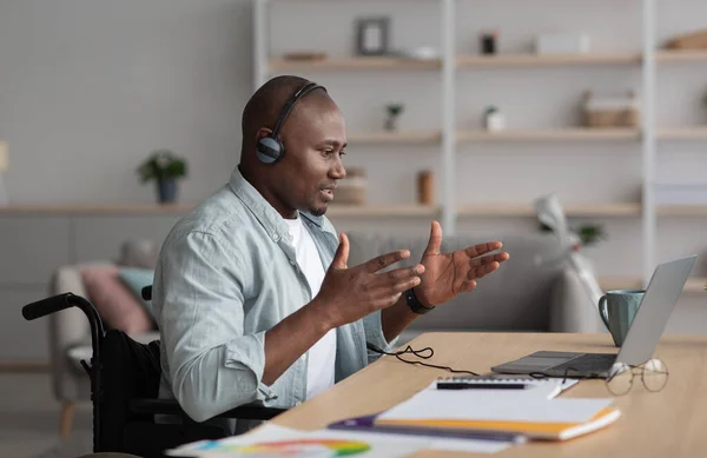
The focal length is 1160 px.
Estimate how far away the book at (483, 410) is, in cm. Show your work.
Edge pixels: (405, 399), (620, 415)
Physical span ~ 27.9 cm
Span in the image = sqrt((620 - 405)**2 + (415 - 399)**2) = 216 px
Depth = focal length * physical span / span in the image = 1160 * 27.9 / 216 = 149.8 cm
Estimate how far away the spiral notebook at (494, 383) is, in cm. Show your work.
Edge pixels: (434, 381), (568, 389)
Physical span ~ 20.3 cm
Span in the image = sqrt((568 - 434)**2 + (389 - 381)**2) = 134 px
Depth = focal length * physical span / span in the image = 1160 * 20.3 / 134 = 175.7 cm
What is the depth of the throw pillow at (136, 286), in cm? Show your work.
Edge pixels: (150, 269), (150, 315)
Physical span ~ 19.7 cm
Span in the image = 315 - 269 = 46 px
Depth = focal length * physical span / span in the image = 1160 * 19.7 / 46 = 496.8 cm
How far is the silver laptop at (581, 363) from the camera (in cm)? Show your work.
Edge pixels: (502, 372), (694, 255)
Physical span ~ 37.9 cm
Span in the image = sqrt((694 - 502)**2 + (372 - 255)**2) = 225 px
Depth = focal length * physical span / span in the image = 1160 * 37.9 / 225 = 195.4 cm
